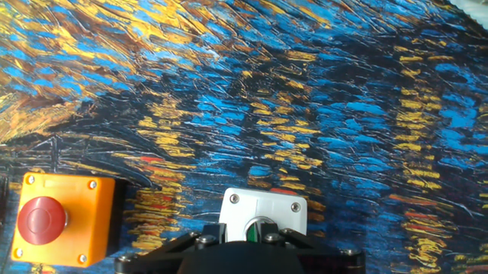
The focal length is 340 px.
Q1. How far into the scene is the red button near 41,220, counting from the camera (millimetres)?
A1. Roughly 283 millimetres from the viewpoint.

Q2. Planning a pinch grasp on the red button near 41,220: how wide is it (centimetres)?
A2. Just about 3.9 centimetres.

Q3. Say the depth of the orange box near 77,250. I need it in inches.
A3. The camera is 11.8 inches from the orange box near 77,250.

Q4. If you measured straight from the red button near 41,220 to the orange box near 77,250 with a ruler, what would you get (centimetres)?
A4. That's roughly 4.0 centimetres.

